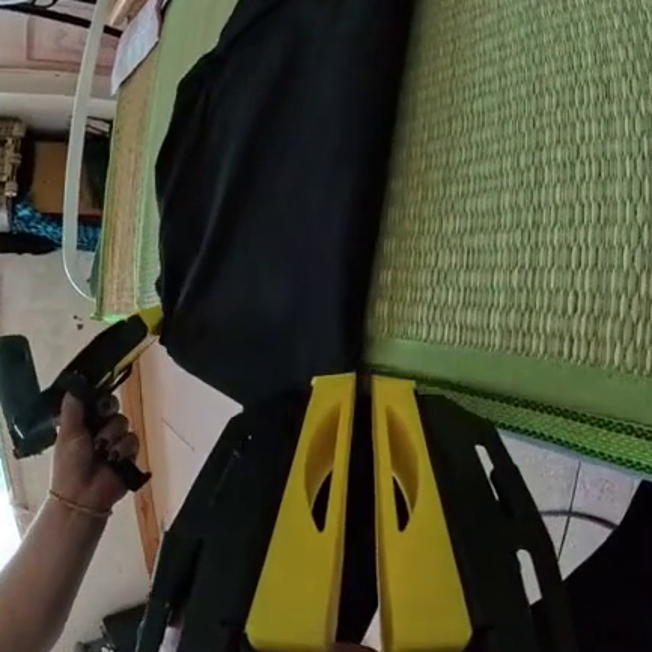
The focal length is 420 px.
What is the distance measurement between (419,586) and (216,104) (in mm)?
451

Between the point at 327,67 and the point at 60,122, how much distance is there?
2557 mm

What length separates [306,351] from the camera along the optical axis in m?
0.268

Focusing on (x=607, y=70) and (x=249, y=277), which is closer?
(x=607, y=70)

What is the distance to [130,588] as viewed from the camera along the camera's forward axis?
3.213 metres

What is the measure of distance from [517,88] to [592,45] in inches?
1.64

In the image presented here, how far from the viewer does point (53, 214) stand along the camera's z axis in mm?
2212

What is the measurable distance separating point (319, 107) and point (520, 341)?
0.204 metres

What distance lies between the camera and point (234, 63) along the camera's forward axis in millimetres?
374

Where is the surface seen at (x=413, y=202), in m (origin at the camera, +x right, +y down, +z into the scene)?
(0.046, -0.068, 0.223)

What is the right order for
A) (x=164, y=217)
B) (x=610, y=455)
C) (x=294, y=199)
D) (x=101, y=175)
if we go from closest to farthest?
1. (x=610, y=455)
2. (x=294, y=199)
3. (x=164, y=217)
4. (x=101, y=175)

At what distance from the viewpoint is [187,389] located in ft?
8.087

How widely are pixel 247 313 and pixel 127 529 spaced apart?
375.5cm

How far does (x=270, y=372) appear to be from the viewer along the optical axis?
30.0 cm

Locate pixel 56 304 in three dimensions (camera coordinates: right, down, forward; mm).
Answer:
(-1924, -204, 2704)

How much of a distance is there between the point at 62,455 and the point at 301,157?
0.316m

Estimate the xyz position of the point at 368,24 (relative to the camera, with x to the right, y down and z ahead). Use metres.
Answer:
(0.023, -0.195, 0.236)

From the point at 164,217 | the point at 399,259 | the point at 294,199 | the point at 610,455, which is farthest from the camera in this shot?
the point at 164,217

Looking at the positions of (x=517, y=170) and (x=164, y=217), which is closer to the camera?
(x=517, y=170)

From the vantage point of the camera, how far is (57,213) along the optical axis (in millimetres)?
2195

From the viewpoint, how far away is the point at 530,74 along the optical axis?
16.6cm

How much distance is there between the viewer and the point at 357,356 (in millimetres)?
244

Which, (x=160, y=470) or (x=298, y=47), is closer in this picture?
(x=298, y=47)
